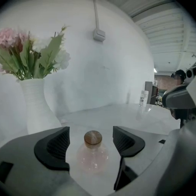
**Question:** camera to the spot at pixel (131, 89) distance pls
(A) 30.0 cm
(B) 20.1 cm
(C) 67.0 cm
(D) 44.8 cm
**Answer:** (C) 67.0 cm

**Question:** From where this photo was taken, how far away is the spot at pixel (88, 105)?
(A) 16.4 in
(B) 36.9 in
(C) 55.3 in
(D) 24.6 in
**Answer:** (A) 16.4 in

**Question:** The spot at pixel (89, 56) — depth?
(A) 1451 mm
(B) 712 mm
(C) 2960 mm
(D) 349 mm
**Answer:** (D) 349 mm

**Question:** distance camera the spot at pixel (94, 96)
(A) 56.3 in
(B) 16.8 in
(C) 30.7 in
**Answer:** (B) 16.8 in

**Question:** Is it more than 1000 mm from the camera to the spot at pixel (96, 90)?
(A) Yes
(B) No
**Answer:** (B) No

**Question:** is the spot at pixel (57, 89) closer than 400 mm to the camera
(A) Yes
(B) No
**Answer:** (A) Yes

